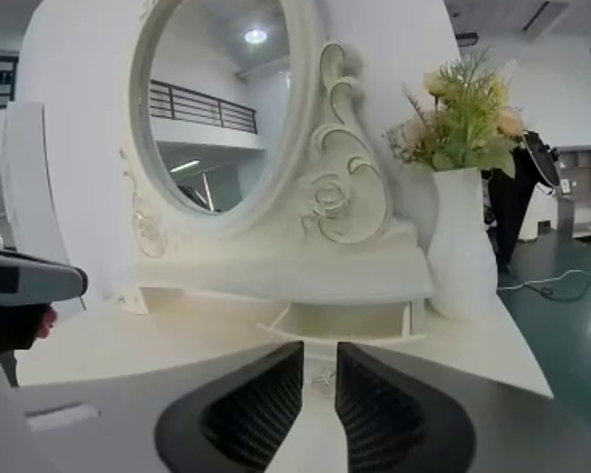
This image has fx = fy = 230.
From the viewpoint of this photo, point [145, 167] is 52.8 cm away.
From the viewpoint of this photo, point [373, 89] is 30.6 cm away.
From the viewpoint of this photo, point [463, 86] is 19.2 cm away.
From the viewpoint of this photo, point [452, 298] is 26.3 cm away.
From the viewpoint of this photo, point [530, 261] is 162.6 cm away.
